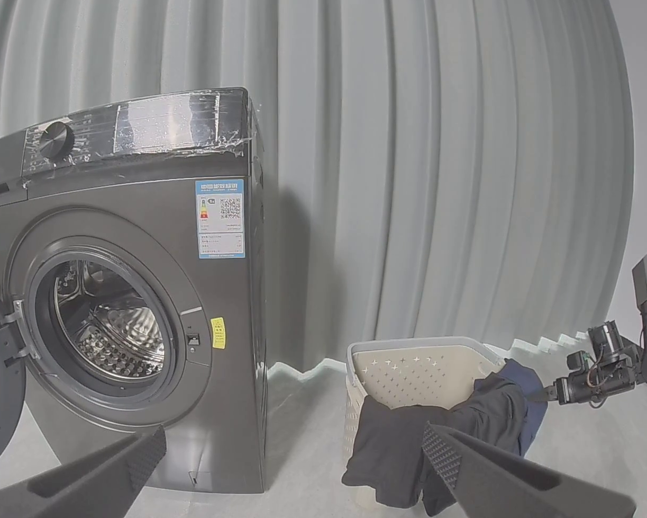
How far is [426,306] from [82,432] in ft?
4.086

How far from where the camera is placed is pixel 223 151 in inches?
13.37

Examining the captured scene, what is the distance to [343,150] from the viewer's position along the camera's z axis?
0.962 m

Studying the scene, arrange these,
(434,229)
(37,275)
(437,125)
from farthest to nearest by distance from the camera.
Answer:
(434,229) → (437,125) → (37,275)

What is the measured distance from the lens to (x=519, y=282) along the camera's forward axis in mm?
1179

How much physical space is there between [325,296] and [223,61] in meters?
0.911

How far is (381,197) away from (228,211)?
0.675m

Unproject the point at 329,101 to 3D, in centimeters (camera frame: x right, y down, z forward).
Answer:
(3.1, -52.9, 87.6)

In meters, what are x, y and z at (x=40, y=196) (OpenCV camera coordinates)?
(-0.446, -0.118, 0.302)

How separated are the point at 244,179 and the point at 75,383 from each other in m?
0.530

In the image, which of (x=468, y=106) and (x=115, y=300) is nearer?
(x=115, y=300)

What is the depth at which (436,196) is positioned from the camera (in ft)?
3.470

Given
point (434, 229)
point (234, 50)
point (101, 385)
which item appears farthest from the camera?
point (434, 229)

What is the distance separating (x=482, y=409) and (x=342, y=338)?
695 millimetres

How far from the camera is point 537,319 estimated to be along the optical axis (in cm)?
126.6

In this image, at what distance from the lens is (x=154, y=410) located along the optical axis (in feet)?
1.373

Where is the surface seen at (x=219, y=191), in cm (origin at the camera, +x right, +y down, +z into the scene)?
(-14.0, -9.5, 35.8)

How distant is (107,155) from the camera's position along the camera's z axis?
1.015ft

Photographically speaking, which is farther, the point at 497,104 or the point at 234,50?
the point at 497,104

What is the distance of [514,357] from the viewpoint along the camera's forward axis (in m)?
1.223

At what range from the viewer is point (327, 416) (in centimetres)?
84.1

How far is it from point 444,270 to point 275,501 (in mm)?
997
